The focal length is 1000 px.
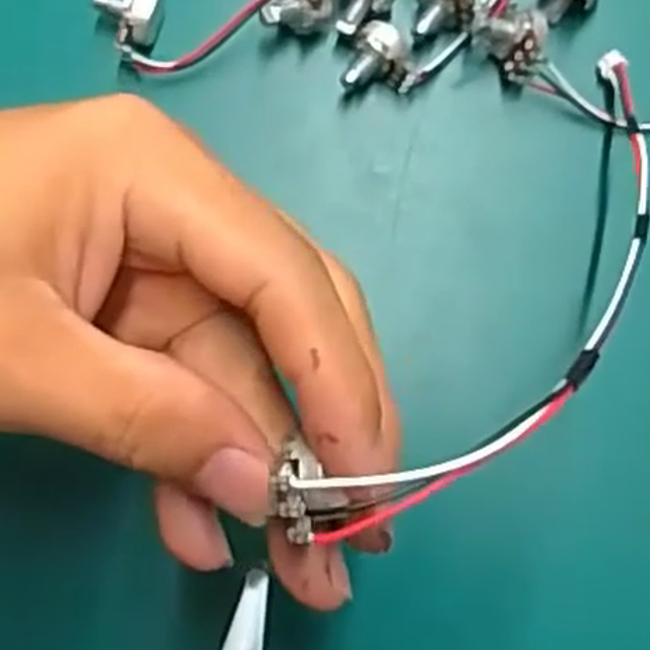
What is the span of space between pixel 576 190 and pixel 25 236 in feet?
0.589

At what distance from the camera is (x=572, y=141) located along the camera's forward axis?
0.302 metres

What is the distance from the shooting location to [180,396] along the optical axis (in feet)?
0.588

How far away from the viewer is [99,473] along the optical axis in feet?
0.928

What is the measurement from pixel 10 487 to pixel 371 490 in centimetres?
14.6

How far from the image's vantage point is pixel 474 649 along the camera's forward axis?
0.285 m

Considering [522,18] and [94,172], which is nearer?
[94,172]

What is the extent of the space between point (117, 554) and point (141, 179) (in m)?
0.134

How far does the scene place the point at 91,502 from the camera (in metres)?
0.280

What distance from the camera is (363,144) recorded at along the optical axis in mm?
300

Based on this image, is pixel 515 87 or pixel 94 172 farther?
pixel 515 87

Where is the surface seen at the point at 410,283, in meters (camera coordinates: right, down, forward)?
(0.025, -0.012, 0.294)

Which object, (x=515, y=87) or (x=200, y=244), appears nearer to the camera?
(x=200, y=244)

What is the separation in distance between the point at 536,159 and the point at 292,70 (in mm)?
79

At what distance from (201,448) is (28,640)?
117mm

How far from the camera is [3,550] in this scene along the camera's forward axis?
0.278 m

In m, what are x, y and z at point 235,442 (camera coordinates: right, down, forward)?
(-0.016, 0.021, 0.183)

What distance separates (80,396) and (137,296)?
33 millimetres

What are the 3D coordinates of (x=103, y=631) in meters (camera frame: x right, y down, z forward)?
(-0.057, 0.078, 0.266)

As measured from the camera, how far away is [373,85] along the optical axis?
299mm

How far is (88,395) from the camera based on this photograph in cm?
17.4
